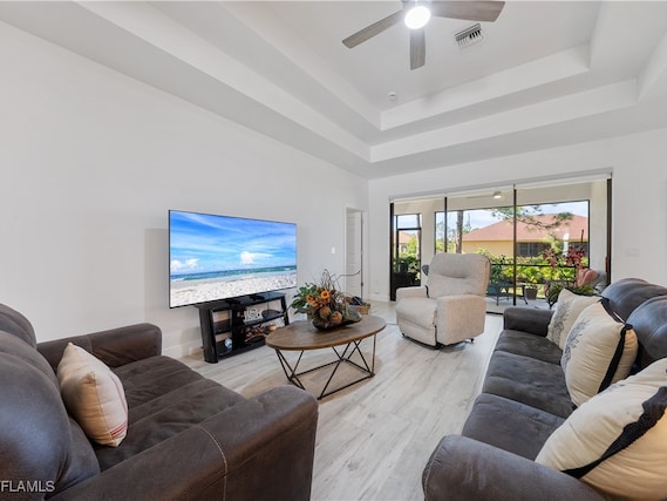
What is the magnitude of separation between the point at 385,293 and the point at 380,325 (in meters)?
3.64

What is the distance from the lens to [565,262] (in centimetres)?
437

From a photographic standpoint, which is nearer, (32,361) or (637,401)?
(637,401)

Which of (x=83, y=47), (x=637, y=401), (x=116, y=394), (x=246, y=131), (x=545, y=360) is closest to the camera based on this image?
(x=637, y=401)

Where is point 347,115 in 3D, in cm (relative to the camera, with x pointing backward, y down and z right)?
(-380, -185, 21)

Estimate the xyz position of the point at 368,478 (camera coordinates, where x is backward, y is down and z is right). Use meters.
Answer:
(-1.40, 1.15, 0.18)

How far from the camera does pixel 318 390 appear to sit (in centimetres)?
224

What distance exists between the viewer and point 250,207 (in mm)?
3671

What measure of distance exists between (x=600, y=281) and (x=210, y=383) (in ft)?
17.2

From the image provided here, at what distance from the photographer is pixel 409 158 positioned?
4604mm

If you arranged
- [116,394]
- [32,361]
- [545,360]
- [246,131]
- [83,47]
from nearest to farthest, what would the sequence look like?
1. [32,361]
2. [116,394]
3. [545,360]
4. [83,47]
5. [246,131]

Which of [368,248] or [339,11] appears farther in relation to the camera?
[368,248]

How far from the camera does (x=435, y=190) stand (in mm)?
5154

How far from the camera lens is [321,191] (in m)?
4.77

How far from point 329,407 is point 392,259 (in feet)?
13.7

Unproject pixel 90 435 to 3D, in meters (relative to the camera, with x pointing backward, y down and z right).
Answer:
(-1.01, 0.64, -0.83)

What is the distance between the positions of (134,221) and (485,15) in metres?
3.39

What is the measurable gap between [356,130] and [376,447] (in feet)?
13.1

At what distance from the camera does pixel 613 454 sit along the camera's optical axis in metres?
0.61

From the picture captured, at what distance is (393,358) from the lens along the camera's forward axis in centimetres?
282

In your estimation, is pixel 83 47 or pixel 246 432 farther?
pixel 83 47

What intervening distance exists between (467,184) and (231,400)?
4.80m

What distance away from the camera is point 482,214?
5.09 meters
